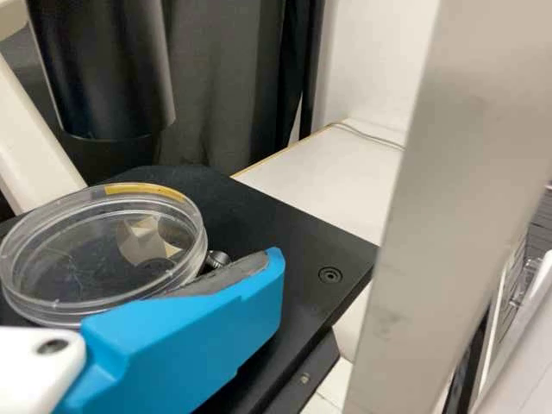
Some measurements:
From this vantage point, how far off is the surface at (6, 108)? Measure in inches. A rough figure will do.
10in.
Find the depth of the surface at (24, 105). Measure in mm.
263mm.
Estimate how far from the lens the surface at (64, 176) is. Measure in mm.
266mm.
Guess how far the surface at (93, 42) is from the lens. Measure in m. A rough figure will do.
0.13m.
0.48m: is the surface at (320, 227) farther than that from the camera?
No.
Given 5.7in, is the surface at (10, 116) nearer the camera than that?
No.
